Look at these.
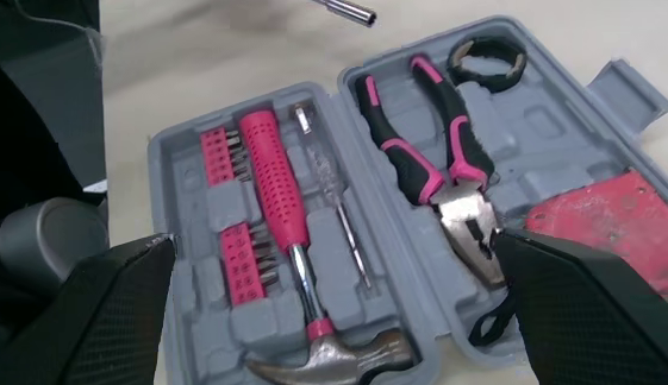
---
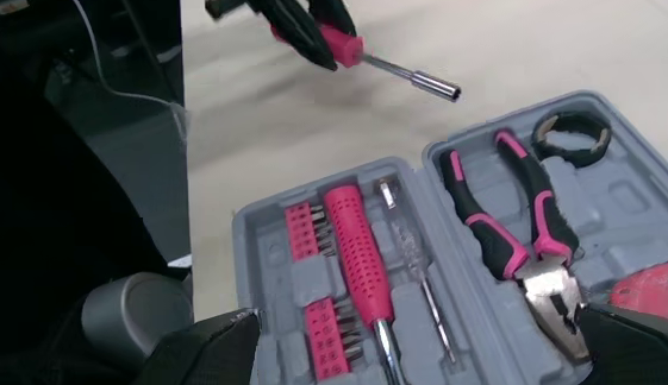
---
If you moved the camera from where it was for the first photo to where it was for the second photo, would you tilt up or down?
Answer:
up
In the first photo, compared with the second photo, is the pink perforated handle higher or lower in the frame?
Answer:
higher
